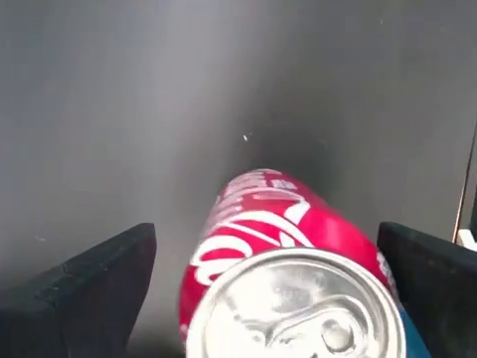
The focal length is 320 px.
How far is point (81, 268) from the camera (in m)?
0.071
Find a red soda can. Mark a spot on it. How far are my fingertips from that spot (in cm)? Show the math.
Where the fingertips would meet: pixel (266, 239), depth ≈ 11.0 cm
Red soda can: pixel (296, 299), depth ≈ 7.8 cm
Forward = object depth - fingertip depth = 7.8 - 11.0 = -3.2 cm
Right of the fingertips ≈ 0.4 cm
Down from the fingertips ≈ 0.9 cm
Straight-line distance = sqrt(forward^2 + right^2 + down^2) = sqrt((-3.2)^2 + 0.4^2 + 0.9^2) = 3.3 cm
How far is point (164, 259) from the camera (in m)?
0.206
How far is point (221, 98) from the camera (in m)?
0.189
